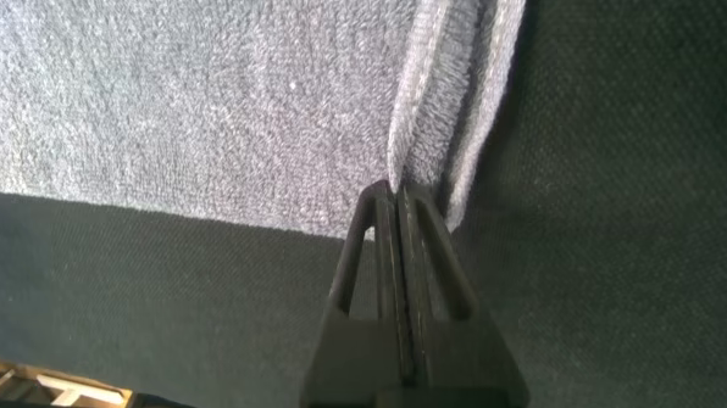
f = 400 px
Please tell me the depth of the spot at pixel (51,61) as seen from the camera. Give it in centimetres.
14.3 centimetres
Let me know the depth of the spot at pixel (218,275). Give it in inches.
7.3 inches
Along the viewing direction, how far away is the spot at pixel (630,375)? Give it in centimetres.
14.5 centimetres
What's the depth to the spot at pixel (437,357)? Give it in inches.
2.6 inches
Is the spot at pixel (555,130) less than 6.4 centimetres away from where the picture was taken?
no
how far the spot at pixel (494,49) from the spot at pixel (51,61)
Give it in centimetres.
15.3 centimetres
